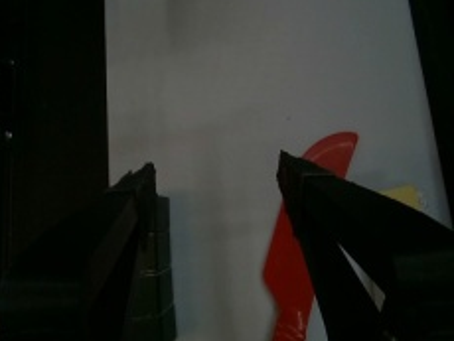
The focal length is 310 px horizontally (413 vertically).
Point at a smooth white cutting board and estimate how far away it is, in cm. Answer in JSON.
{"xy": [237, 36], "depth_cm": 29.8}
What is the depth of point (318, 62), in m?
0.283
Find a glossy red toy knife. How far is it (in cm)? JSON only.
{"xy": [287, 272], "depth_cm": 25.4}
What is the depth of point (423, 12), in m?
0.275
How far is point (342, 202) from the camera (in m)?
0.096
